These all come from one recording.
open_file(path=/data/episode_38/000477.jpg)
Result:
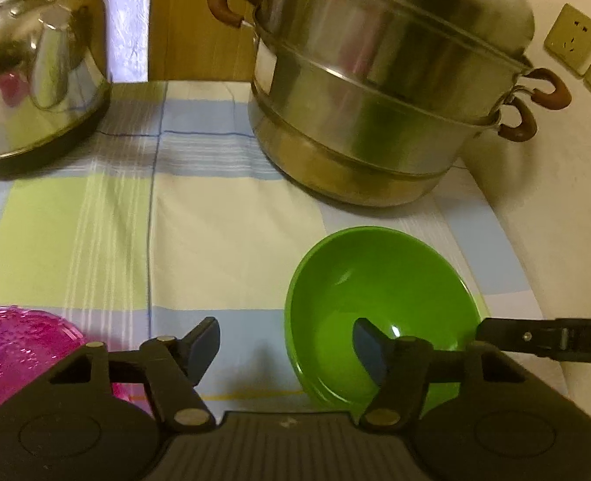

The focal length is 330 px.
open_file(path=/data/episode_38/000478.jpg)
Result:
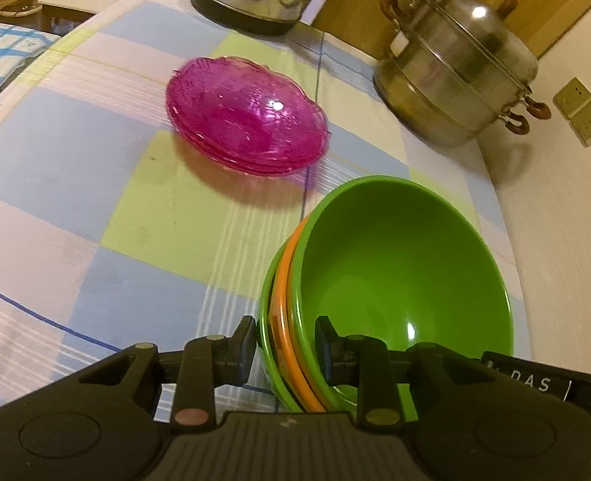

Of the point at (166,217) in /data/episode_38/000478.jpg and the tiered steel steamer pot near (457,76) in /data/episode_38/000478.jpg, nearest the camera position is the point at (166,217) in /data/episode_38/000478.jpg.
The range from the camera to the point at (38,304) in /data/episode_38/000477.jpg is 21 centimetres.
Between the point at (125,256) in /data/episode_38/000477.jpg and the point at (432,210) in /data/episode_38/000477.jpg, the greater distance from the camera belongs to the point at (432,210) in /data/episode_38/000477.jpg.
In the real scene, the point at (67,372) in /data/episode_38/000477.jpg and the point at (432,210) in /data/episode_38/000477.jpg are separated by 41 centimetres, point to point.
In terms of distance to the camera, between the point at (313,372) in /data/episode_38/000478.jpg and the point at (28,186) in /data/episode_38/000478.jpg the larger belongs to the point at (28,186) in /data/episode_38/000478.jpg.
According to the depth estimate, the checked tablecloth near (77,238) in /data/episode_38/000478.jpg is 23 centimetres from the camera.
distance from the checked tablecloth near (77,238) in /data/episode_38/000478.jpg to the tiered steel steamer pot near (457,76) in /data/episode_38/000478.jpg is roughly 57 centimetres
